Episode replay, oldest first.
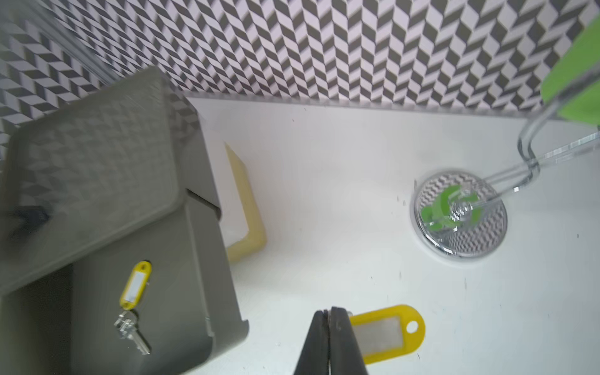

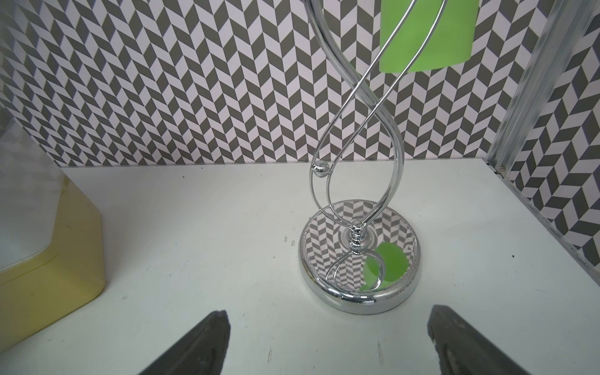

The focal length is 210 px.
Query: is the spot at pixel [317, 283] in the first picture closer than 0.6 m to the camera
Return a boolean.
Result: true
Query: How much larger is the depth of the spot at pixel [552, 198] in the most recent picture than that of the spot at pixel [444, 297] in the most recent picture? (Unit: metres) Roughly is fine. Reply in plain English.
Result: Roughly 0.11 m farther from the camera.
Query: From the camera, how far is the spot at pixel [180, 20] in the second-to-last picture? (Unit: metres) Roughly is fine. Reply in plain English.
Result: I'd say 0.42 m.
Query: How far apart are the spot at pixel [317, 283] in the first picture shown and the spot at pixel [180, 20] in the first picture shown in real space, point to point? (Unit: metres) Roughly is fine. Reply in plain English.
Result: approx 0.53 m
